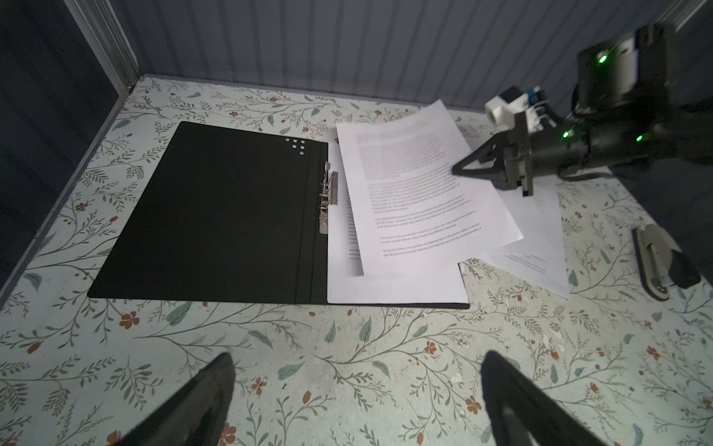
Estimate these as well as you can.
Input: can u tell if the metal clip is left or right of gripper
Output: left
Input: can u tell if the folder is left or right of gripper
Output: left
Input: 20cm forward along the gripper axis — would that still leave it short of the metal clip?
Output: yes
